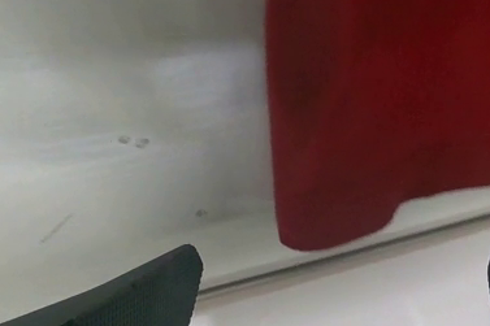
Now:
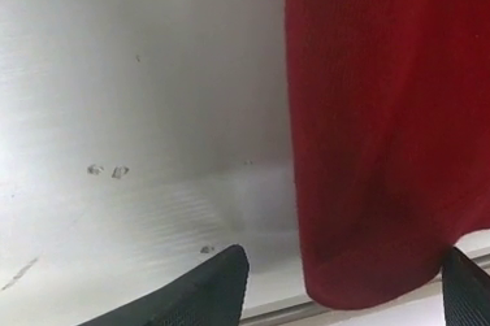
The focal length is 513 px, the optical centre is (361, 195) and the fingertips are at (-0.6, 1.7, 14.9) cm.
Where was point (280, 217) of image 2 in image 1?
[262, 185]
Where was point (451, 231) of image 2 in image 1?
[390, 199]
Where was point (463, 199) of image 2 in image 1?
[395, 171]
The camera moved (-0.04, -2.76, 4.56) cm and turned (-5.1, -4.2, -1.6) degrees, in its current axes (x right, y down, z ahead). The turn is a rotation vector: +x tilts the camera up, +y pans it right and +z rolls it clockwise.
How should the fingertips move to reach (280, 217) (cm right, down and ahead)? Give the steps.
In image 1: (262, 185)
Lens distortion: small
With the camera's turn undone = (262, 185) rotated by (5.1, 4.2, 1.6) degrees = (301, 137)
Shift in y = 137 − 217 = -80 px
Pixels from centre = 137 − 195 = -58 px
Depth = (focal length × move down − pixels from centre × move ahead) / shift = (513 × (-2.76) − (-58) × 4.56) / (-80) = (-1415.88 − (-264.48)) / (-80) = -1151.4 / (-80) = 14.4 cm
Right of the camera = (x − centre x) × depth / focal length = (280 − 361) × 14.4 / 513 = -2.3 cm
Down from the camera = (y − centre y) × depth / focal length = (217 − 195) × 14.4 / 513 = 0.6 cm
Offset = (right, down, depth) − fingertips = (-2.3, 0.6, 14.4) − (-0.6, 1.7, 14.9) = (-1.7, -1.1, -0.5) cm
Would the fingertips close on that exact spot? maybe
